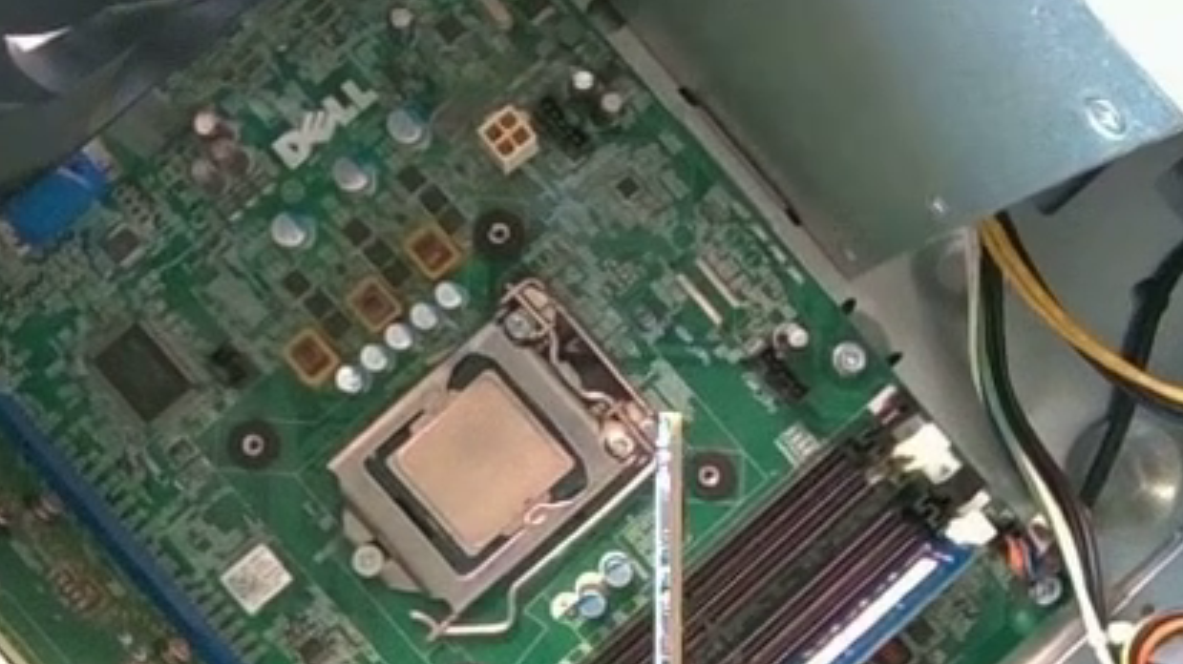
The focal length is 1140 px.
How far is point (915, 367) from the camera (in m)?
0.282
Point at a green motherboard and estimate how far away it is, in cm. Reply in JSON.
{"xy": [264, 456], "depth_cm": 26.2}
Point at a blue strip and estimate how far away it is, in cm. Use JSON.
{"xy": [4, 413], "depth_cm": 25.0}
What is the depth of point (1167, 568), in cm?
28.1
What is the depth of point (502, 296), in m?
0.265
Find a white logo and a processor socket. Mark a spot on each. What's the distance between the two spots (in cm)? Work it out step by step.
White logo: at (348, 107), depth ≈ 26.5 cm
Processor socket: at (525, 430), depth ≈ 26.1 cm
Difference across the image ≈ 8.6 cm
Depth difference = 26.5 - 26.1 = 0.4 cm
Distance = √(difference across the image² + depth difference²) = √(8.6² + 0.4²) = 8.6 cm
